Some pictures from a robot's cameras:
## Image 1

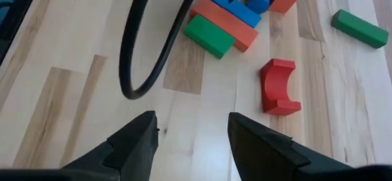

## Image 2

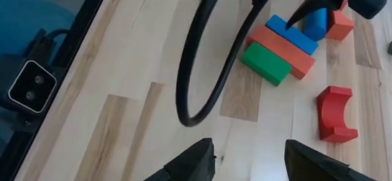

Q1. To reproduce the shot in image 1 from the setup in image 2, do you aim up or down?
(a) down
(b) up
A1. a

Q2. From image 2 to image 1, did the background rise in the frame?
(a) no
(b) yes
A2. b

